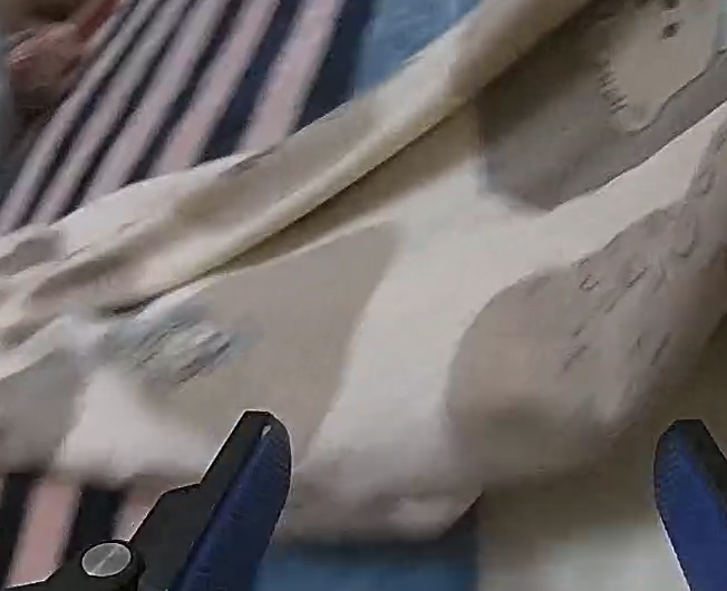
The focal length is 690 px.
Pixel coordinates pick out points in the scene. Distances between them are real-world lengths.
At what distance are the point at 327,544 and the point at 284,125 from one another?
21.1cm

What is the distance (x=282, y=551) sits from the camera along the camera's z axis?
184mm

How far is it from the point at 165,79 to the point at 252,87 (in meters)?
0.13

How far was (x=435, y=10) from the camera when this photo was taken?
0.32 m

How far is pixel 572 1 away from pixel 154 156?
0.956 feet

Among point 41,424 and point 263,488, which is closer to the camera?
point 263,488

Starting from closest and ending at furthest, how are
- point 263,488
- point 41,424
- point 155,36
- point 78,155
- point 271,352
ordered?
point 263,488
point 271,352
point 41,424
point 78,155
point 155,36

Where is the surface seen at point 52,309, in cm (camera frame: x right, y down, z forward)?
(-15.1, 0.9, 30.9)

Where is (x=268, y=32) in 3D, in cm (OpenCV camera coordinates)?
(-6.5, -16.7, 41.9)

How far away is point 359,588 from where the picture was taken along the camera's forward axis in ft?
0.54

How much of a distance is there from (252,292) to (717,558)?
0.17m

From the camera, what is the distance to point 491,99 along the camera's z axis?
0.19 m

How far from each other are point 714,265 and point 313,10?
361 millimetres

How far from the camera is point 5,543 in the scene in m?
0.25

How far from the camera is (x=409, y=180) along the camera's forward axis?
204 mm

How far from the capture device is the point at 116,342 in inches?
9.84

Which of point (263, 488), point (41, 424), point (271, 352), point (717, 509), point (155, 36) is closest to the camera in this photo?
point (717, 509)

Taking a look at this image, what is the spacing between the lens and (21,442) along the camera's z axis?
26.6cm

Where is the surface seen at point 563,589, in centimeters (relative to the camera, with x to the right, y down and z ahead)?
(4.1, 6.4, 13.4)

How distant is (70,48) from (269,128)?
414mm

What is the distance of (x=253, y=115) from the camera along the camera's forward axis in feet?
1.16

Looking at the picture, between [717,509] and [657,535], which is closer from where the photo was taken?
[717,509]

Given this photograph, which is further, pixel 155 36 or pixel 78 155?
pixel 155 36
